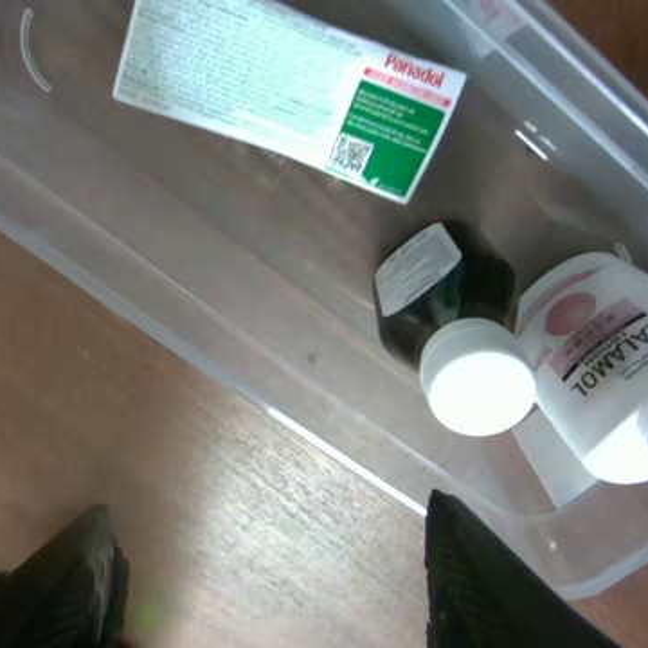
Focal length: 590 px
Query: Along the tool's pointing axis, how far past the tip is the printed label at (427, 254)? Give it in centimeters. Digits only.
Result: 14.4
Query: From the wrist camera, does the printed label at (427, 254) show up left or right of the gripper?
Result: right
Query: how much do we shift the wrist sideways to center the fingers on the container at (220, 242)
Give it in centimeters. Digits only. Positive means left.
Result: 1.3
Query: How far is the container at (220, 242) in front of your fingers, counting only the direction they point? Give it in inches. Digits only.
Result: 7.6
